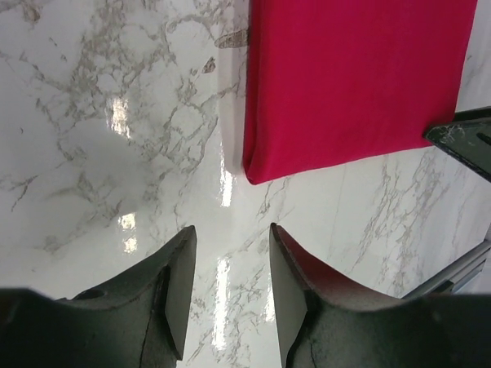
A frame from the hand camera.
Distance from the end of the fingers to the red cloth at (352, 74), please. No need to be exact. 13 centimeters
